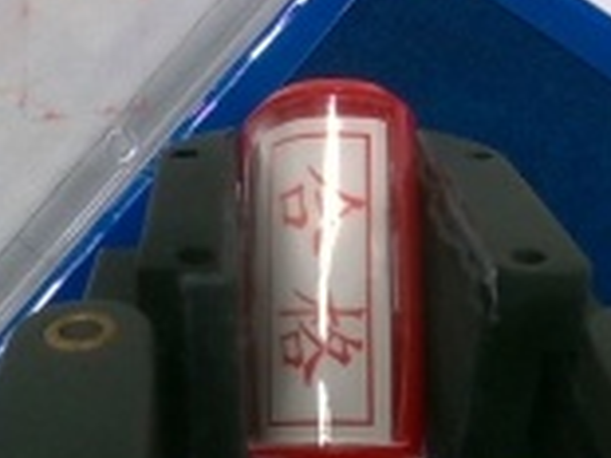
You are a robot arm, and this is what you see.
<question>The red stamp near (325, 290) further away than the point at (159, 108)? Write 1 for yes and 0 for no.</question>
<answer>0</answer>
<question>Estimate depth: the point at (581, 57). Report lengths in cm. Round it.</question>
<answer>roughly 15 centimetres</answer>
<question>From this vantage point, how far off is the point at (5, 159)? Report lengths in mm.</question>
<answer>roughly 154 millimetres</answer>
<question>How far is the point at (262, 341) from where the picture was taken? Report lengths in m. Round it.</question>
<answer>roughly 0.10 metres</answer>
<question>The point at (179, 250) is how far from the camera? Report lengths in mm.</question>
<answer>roughly 87 millimetres</answer>
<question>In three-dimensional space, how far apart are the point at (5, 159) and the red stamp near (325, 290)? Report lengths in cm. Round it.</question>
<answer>roughly 8 centimetres</answer>
